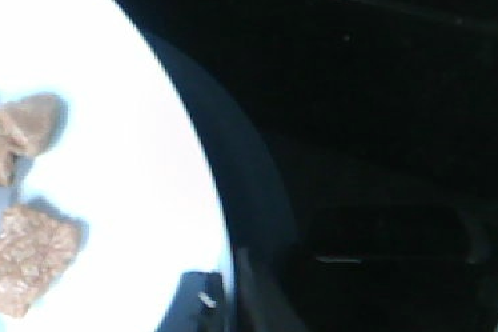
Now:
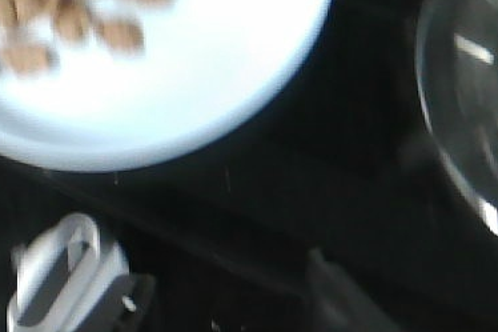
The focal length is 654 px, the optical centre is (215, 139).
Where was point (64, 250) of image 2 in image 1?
out of view
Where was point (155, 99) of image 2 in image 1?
out of view
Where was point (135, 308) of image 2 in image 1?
on the gripper
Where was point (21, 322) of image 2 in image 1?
out of view
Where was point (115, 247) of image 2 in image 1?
out of view
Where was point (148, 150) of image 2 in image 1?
out of view
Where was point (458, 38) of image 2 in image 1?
out of view
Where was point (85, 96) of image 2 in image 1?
out of view
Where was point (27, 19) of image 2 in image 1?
out of view
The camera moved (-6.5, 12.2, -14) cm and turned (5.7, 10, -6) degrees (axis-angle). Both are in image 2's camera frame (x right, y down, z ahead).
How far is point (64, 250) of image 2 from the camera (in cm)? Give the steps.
In image 1: out of view, so can't triangulate
Depth by eye ≈ 22.4 cm
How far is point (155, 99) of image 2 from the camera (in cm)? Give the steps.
In image 1: out of view, so can't triangulate
Depth by eye ≈ 26.3 cm
